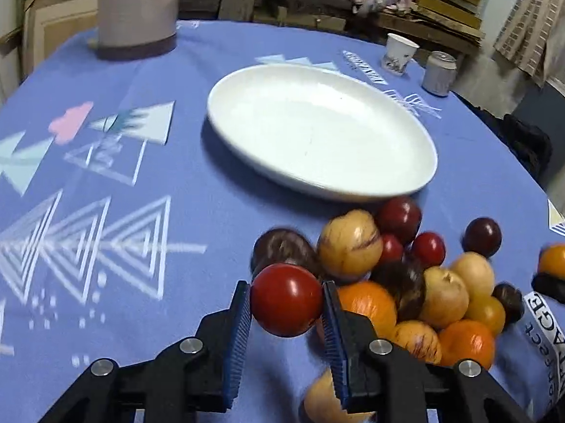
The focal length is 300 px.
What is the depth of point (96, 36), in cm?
48.1
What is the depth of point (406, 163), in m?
0.322
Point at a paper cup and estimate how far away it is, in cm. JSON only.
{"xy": [400, 48], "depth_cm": 54.3}
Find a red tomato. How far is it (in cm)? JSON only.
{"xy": [392, 248], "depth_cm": 21.6}
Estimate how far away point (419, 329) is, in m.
0.158
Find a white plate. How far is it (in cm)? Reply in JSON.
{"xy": [316, 130], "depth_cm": 33.4}
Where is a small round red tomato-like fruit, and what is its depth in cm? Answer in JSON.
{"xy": [286, 299], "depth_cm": 10.8}
